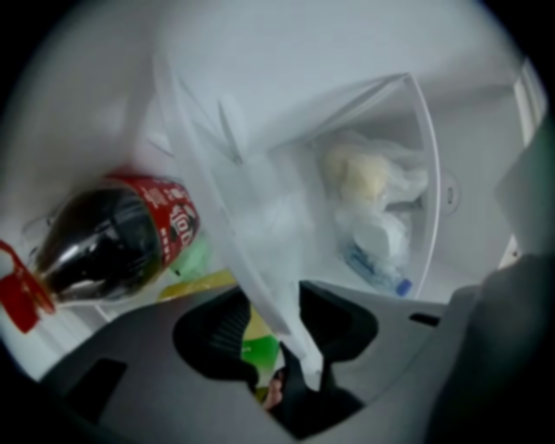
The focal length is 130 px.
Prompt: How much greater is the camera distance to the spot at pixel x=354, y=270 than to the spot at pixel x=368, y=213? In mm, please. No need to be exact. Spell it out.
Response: One hundred twenty-seven millimetres.

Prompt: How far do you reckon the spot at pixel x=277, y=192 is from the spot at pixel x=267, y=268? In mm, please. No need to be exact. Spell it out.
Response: Two hundred twenty-four millimetres.

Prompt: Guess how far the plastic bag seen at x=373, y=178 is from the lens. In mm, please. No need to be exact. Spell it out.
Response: One hundred ninety-seven millimetres.

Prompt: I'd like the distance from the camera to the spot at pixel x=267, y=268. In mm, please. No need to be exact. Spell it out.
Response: Three hundred eighty-three millimetres.

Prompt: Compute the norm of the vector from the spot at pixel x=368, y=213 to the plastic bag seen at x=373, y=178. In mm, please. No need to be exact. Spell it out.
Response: Seventy-one millimetres.

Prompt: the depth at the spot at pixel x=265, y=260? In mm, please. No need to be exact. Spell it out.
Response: Three hundred seventy-five millimetres.

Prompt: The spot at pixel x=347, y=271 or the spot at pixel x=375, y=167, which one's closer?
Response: The spot at pixel x=375, y=167.

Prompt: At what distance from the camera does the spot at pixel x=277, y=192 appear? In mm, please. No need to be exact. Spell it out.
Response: Three hundred thirty-six millimetres.

